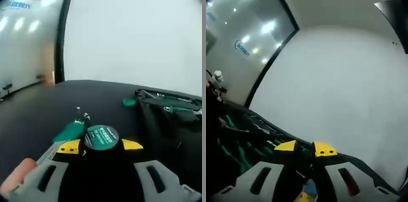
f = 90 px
the toolbox @ [178, 121] depth (from camera) - 11.5 cm
camera-to-table @ [30, 117] distance - 16.3 cm
3D distance between the table @ [30, 117] and the toolbox @ [178, 121] - 31.9 cm
proximity winner point [79, 149] vs point [101, 39] - point [79, 149]
depth to point [80, 77] - 59.6 cm
closest between point [124, 59] and point [124, 142] - point [124, 142]
real distance point [80, 77] to point [79, 149] - 56.5 cm
range to point [44, 112] - 18.9 cm
